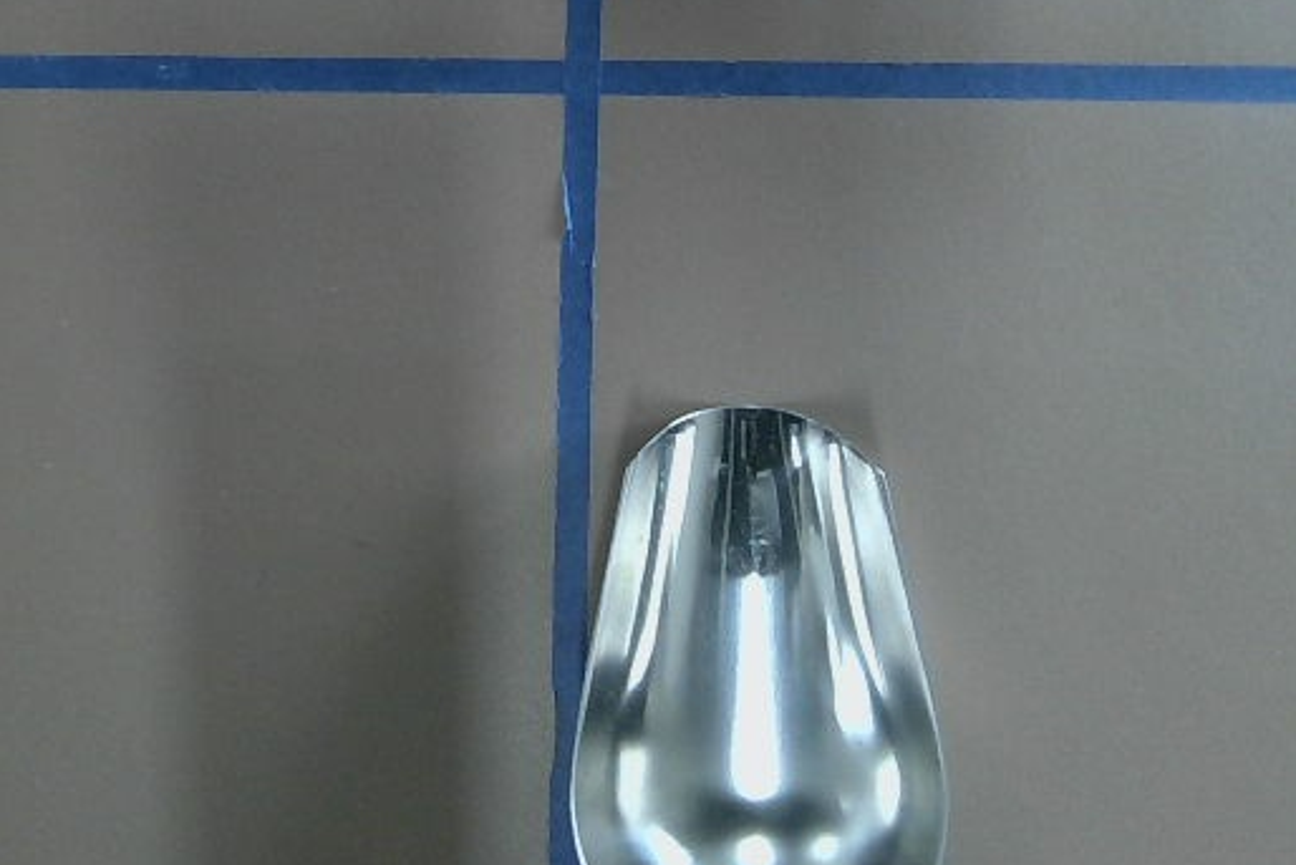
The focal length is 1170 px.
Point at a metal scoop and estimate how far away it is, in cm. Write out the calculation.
Location: (755, 679)
Edges: (588, 650), (919, 650)
Span in the image = 919 - 588 = 331 px
True span ~ 9.0 cm
Depth = focal length * true span / span in the image = 1170 * 9.0 / 331 = 31.8 cm
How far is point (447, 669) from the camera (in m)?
0.346
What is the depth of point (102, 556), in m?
0.351
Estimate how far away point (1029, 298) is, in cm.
33.0
